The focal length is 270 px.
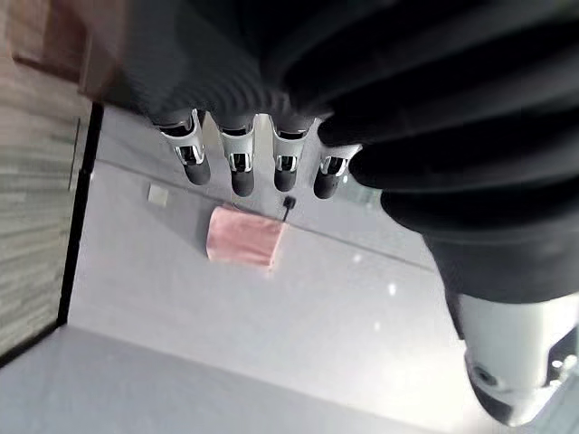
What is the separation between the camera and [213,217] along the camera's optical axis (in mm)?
1358

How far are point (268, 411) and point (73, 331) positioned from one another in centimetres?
100.1

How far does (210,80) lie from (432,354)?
5.581ft

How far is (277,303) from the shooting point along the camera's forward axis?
1416 mm

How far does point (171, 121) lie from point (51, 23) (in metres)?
1.295

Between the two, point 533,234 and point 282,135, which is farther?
point 282,135

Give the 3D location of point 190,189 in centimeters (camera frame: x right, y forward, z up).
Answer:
(-52.8, 136.1, 17.6)

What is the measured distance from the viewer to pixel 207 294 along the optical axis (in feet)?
4.660

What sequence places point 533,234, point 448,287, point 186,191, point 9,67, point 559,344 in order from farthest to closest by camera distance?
point 186,191 → point 9,67 → point 559,344 → point 448,287 → point 533,234

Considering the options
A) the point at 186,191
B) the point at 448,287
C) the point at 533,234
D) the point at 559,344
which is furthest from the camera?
the point at 186,191

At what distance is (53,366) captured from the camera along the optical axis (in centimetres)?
110.1

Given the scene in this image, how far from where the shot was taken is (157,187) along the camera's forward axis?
1.345 metres

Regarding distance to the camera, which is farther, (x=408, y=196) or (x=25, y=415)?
(x=25, y=415)

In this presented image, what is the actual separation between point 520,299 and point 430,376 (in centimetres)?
170.2

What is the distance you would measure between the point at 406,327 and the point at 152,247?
137.3 centimetres

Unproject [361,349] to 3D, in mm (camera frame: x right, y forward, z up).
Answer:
(342, 1437, -656)

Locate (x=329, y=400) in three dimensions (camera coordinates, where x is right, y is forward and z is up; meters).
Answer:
(0.179, 1.468, -0.942)

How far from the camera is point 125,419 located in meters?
1.002

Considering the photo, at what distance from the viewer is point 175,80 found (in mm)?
87

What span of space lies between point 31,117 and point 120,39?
1.306 metres

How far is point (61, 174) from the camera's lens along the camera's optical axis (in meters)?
1.183

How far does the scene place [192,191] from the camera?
135.8 cm

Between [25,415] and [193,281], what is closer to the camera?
[25,415]
